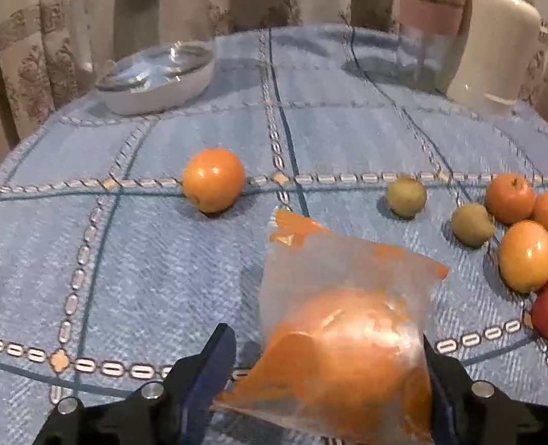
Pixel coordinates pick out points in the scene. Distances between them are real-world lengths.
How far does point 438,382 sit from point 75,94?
0.610 m

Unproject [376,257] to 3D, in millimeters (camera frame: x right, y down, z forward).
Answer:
(35, 12, 103)

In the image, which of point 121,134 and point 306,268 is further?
point 121,134

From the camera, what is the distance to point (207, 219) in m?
0.188

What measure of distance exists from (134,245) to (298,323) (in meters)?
0.125

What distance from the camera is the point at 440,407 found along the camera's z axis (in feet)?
0.213

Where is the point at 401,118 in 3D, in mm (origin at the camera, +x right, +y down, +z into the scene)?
(125, -107, 284)

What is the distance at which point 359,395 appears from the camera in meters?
0.071

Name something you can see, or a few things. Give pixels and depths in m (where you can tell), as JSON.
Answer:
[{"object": "blue checked cloth", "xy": [67, 242], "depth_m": 0.167}, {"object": "lone orange", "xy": [212, 178], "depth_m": 0.179}, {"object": "lidded glass dish", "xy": [158, 79]}, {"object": "glass jug", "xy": [158, 2]}, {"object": "pink-lidded jar", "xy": [428, 28], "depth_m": 0.300}]

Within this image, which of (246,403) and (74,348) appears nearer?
(246,403)

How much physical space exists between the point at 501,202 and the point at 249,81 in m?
0.306

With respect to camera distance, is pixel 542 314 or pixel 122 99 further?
pixel 122 99

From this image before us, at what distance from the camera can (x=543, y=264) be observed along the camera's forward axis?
0.127 m

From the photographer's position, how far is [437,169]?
8.90 inches

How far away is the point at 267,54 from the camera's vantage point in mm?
412

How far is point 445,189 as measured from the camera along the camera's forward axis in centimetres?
21.0

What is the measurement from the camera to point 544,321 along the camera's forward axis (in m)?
0.115

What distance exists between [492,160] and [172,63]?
14.41 inches
